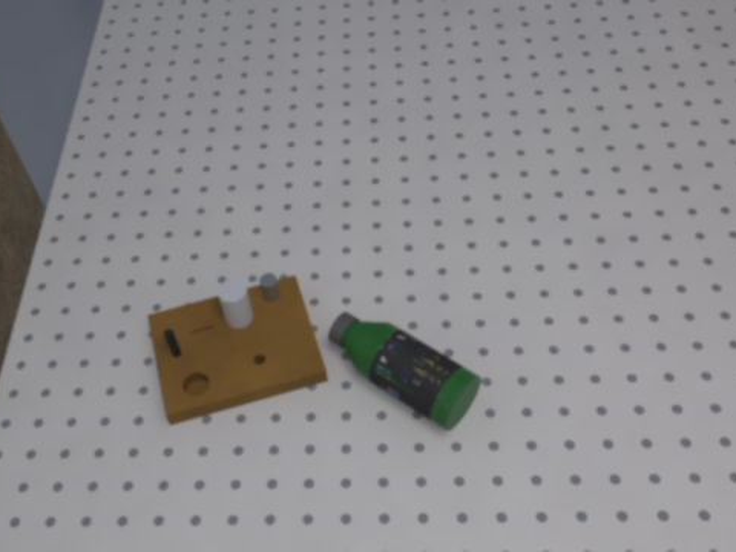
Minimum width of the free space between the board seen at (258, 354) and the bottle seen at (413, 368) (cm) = 1.1
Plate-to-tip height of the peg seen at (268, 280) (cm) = 2.4
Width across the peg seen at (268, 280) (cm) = 1.6
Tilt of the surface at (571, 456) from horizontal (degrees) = 0
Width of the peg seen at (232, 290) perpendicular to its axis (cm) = 2.5
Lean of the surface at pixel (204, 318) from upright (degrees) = 89
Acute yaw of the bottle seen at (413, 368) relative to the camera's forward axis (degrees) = 49
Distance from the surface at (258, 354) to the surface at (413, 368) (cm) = 14.4
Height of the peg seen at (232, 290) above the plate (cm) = 4.1
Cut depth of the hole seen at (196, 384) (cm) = 1.3
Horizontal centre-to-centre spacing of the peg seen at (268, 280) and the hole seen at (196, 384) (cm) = 11.2
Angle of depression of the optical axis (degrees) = 53
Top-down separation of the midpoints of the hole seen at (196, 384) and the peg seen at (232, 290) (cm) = 7.7
